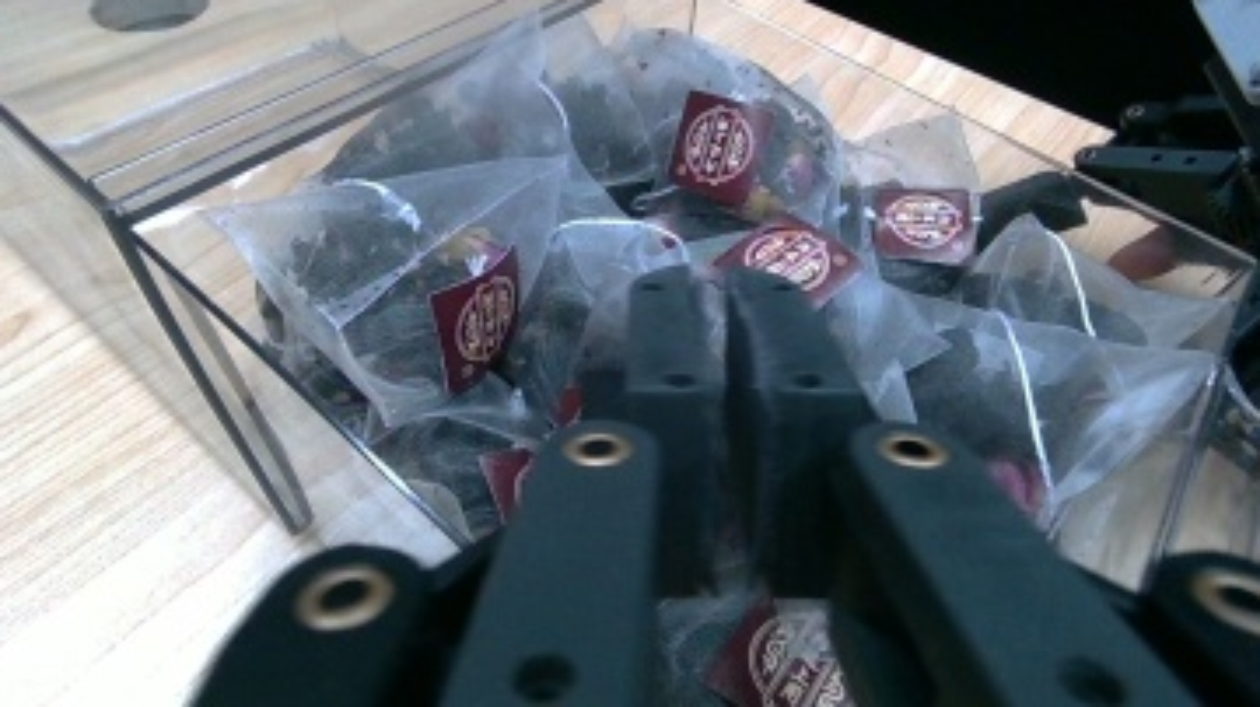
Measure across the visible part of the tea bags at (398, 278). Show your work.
Physical span: about 3.7 cm
Endpoints: (386, 185), (415, 411)
Span in the image = sqrt((415 - 386)^2 + (411 - 185)^2) = 228 px
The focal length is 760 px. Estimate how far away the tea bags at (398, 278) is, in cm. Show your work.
Distance = focal length * physical span / span in the image = 760 * 3.7 / 228 = 12.3 cm
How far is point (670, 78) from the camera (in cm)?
16.7
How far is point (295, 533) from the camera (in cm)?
19.1
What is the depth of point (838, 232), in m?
0.15
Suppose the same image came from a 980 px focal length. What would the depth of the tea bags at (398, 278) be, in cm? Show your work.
Distance = focal length * physical span / span in the image = 980 * 3.7 / 228 = 15.9 cm
